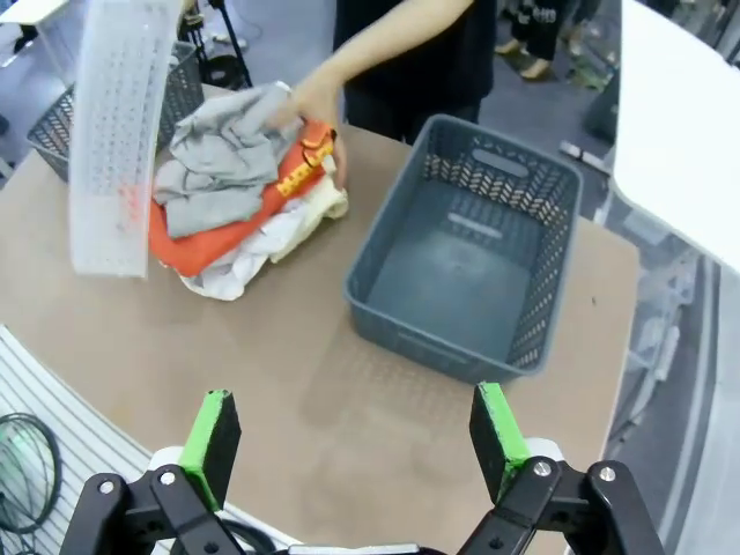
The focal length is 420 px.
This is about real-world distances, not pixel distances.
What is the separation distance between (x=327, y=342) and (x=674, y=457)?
62.21 inches

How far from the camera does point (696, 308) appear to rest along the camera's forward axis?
1515mm

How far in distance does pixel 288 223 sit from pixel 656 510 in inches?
65.27

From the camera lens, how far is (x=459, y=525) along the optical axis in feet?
1.437

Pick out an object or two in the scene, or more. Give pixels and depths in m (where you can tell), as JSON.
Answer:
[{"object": "grey garment", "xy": [214, 162], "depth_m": 0.473}, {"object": "white garment", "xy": [232, 279], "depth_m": 0.529}, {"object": "pale yellow garment", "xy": [322, 213], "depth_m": 0.549}, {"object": "orange-red garment", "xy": [209, 237], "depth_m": 0.478}, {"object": "grey basket", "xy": [439, 335]}, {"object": "tilted white crate", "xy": [117, 128]}]

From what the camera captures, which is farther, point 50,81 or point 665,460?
point 50,81

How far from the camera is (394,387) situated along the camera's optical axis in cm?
50.8

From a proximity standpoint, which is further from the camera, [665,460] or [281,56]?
[281,56]

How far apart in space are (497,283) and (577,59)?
2.605 metres

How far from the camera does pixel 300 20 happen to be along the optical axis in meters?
2.307

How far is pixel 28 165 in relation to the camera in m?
0.657

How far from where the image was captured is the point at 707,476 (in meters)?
1.139

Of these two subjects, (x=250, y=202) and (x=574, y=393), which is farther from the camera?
(x=574, y=393)

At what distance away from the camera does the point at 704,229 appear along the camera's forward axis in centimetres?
64.3

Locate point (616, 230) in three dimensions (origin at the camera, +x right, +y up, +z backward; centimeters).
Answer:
(109.9, 25.5, -163.9)

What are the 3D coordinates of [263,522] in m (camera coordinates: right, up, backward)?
(-0.126, -0.277, -0.434)

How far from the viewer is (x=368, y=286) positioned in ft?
1.746

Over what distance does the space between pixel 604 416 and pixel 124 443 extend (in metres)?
0.683
